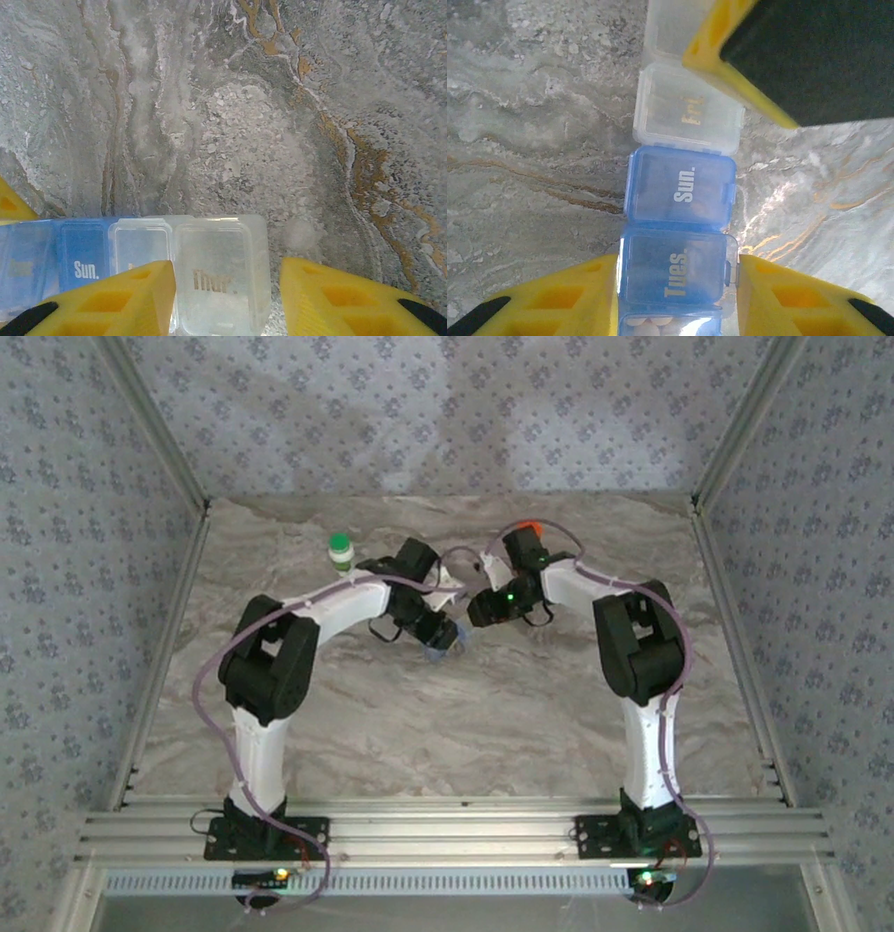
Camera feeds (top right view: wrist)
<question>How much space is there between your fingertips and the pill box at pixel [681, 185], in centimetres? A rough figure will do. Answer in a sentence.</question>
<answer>The gap between the jaw tips and the pill box at pixel [681, 185] is about 3 cm.</answer>
